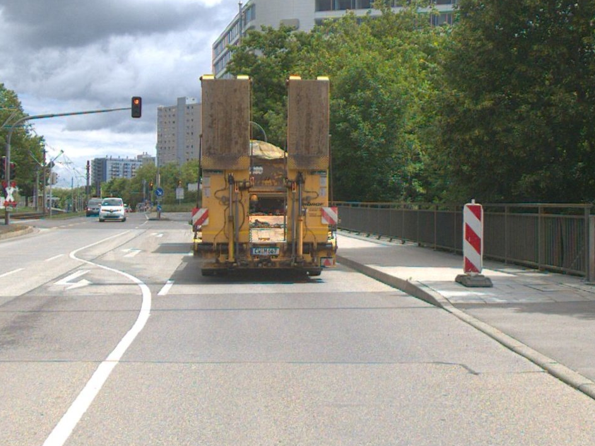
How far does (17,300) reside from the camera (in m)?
14.9

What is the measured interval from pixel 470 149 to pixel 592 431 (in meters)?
16.4

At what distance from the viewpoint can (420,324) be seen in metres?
12.2

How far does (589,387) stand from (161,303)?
7.56m

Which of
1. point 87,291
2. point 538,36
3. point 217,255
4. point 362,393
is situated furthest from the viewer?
point 538,36

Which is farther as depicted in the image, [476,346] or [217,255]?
[217,255]

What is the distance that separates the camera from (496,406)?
7.55 metres

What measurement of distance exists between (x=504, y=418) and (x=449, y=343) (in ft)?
11.4

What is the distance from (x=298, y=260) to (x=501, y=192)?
7.96 meters

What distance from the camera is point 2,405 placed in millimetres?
7430

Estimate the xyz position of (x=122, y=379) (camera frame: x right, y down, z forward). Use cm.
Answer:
(-147, 125, 856)

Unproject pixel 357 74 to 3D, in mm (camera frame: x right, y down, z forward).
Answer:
(3214, -7617, 54756)

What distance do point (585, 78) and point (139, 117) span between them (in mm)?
32591

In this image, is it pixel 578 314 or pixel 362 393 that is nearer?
pixel 362 393

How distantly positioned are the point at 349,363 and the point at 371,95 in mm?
44259

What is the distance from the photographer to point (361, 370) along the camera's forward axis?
8990 mm

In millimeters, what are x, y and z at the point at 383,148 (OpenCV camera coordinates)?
(4527, -3754, 53805)

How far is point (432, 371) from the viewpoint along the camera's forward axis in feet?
29.7

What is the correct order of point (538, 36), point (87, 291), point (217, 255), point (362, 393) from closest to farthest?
point (362, 393), point (87, 291), point (217, 255), point (538, 36)

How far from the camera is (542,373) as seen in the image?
886cm

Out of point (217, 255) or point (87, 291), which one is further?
point (217, 255)

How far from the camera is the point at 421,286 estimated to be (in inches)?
620

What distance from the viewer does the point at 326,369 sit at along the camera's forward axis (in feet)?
29.8
